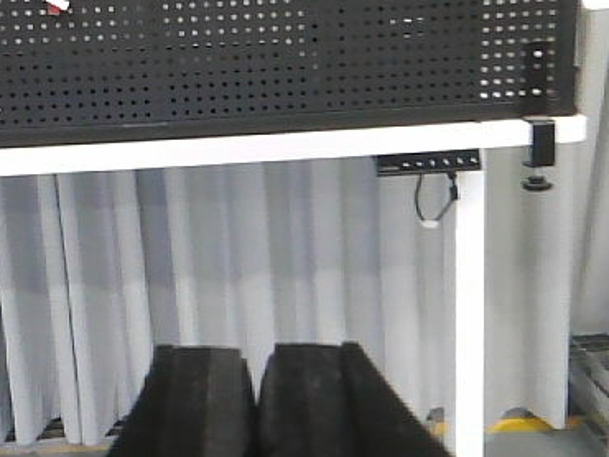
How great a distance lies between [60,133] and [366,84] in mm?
374

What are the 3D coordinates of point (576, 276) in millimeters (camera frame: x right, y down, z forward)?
(641, 113, 1992)

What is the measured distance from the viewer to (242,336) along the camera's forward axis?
1.815m

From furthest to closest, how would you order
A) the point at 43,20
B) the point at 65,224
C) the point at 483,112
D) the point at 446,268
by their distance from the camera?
1. the point at 65,224
2. the point at 446,268
3. the point at 483,112
4. the point at 43,20

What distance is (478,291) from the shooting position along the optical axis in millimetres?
1334

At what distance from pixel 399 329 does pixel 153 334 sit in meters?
0.539

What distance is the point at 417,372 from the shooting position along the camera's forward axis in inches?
72.91

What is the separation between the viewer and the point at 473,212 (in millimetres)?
1286

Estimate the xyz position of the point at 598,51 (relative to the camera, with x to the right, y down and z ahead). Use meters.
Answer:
(0.608, -0.369, 1.731)

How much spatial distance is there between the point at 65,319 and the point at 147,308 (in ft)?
0.582

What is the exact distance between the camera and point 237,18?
0.944 m

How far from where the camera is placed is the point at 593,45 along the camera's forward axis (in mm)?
1722

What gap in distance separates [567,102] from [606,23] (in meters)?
0.795

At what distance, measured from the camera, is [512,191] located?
1762mm

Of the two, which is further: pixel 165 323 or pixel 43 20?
pixel 165 323

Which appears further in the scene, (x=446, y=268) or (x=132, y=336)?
(x=132, y=336)

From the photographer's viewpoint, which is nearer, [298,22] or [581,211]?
[298,22]

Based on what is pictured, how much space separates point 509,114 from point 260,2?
0.336 metres

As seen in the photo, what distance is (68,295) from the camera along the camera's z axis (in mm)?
1728

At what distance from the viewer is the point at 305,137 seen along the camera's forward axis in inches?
38.53

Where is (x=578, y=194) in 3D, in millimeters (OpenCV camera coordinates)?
(606, -76, 1861)

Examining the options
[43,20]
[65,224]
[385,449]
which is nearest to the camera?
[385,449]
